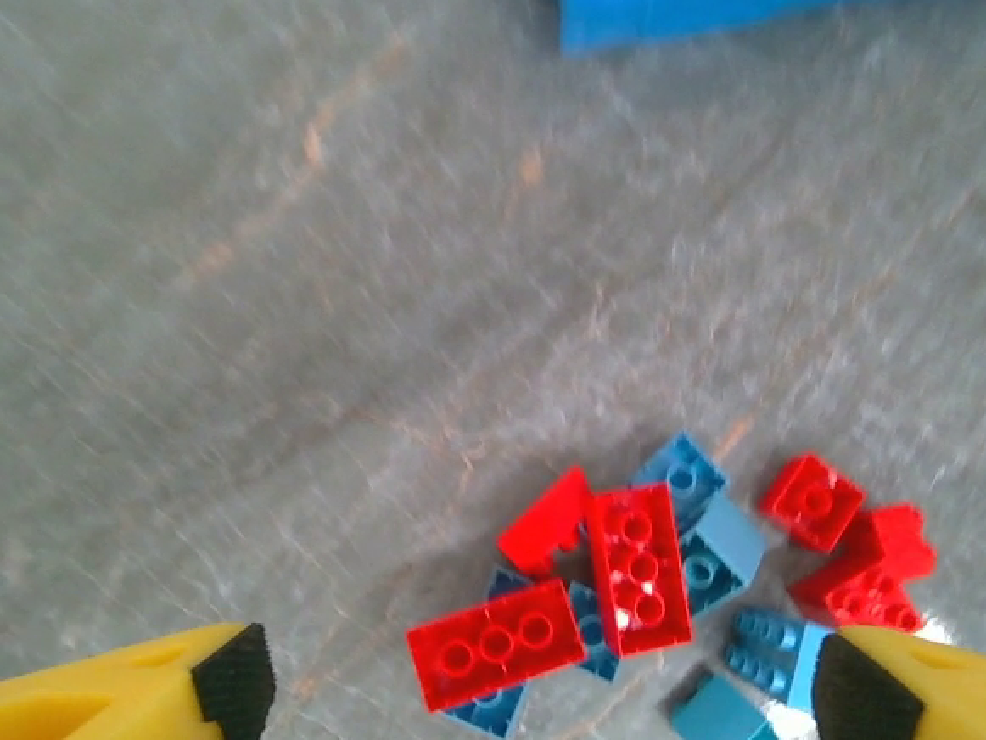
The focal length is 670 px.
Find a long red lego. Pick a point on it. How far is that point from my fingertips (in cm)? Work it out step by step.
Where the fingertips would meet: pixel (543, 656), depth ≈ 9.4 cm
Long red lego: pixel (469, 654), depth ≈ 25.6 cm
Ahead = object depth − fingertip depth = 25.6 − 9.4 = 16.2 cm
Right of the fingertips ≈ -2.6 cm
Down from the fingertips ≈ 6.0 cm
Total distance = √(ahead² + right² + down²) = √(16.2² + (-2.6)² + 6.0²) = 17.5 cm
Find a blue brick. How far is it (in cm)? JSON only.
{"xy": [725, 730], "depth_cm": 27.1}
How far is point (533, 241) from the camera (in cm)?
33.6
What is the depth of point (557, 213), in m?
0.340
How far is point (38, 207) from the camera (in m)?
0.332
